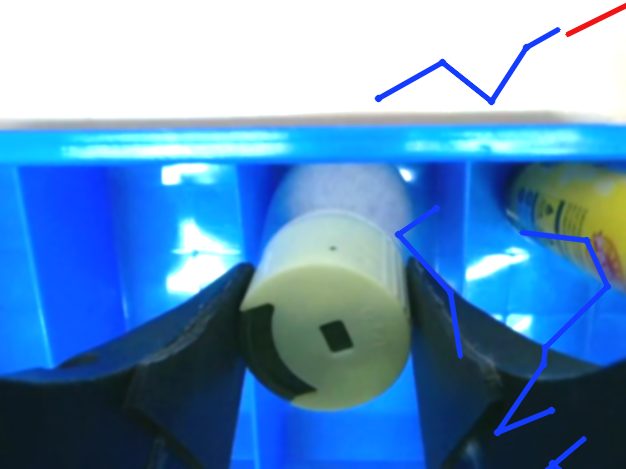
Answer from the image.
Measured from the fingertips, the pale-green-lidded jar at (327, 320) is 36 mm away.
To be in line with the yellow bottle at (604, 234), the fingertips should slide 80 mm right.
